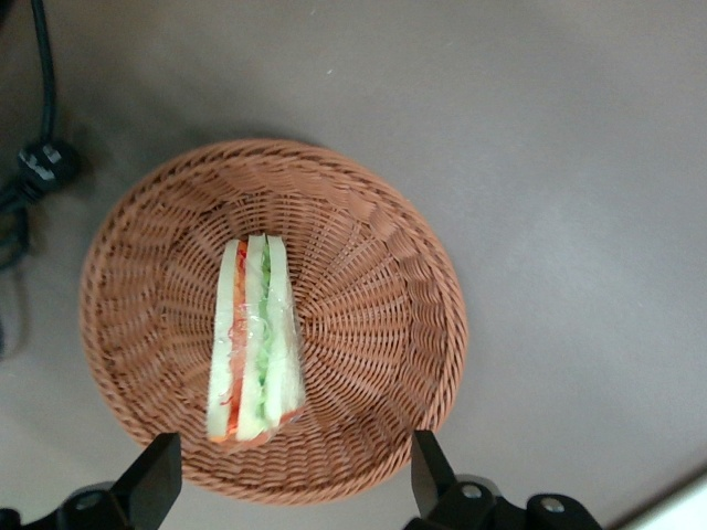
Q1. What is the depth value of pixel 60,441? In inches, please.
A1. Depth: 16 in.

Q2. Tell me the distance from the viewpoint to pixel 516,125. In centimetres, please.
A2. Depth: 33 cm.

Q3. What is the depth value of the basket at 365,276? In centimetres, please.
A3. Maybe 35 cm.

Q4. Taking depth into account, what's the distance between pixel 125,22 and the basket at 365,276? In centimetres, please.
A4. Approximately 27 cm.

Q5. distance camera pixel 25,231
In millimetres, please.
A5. I'd say 359 mm.

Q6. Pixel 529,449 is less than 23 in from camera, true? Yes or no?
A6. yes

